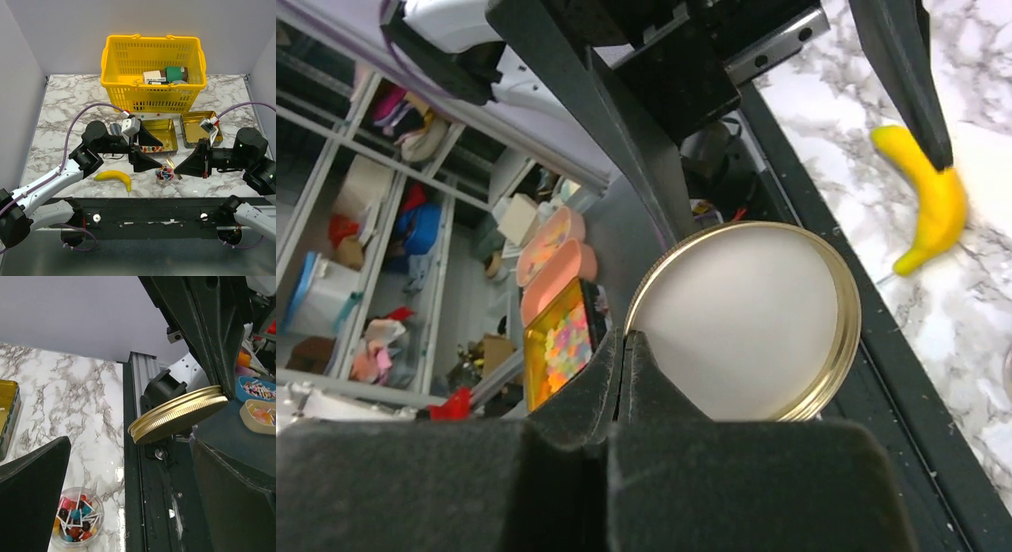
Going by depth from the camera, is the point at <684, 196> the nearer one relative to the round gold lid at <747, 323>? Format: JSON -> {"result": false}
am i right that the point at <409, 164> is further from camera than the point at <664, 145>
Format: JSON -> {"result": true}
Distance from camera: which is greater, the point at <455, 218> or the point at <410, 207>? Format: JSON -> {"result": "point at <455, 218>"}
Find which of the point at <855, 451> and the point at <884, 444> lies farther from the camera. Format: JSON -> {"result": "point at <884, 444>"}
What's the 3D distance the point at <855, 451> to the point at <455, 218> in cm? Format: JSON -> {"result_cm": 300.6}
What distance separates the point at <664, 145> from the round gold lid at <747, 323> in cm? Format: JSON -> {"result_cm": 9.3}
